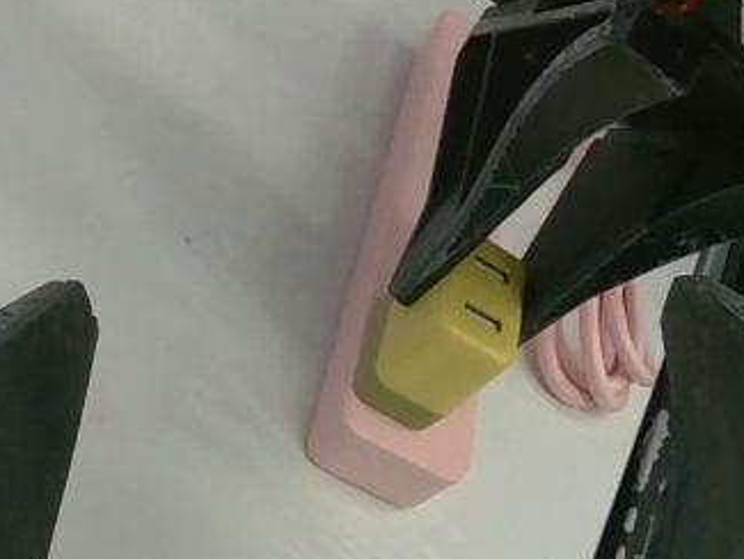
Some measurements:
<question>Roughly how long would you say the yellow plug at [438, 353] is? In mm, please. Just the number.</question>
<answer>53</answer>
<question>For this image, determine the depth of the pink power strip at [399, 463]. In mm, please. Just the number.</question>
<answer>283</answer>
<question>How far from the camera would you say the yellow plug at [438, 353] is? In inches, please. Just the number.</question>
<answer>10.3</answer>
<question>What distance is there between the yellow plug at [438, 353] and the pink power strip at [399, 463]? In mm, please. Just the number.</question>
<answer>43</answer>
